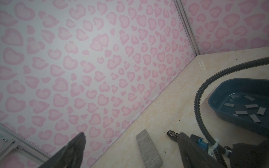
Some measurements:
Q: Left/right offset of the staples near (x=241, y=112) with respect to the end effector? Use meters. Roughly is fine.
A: 0.38 m to the right or so.
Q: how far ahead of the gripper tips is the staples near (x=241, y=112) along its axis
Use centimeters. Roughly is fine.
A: 18 cm forward.
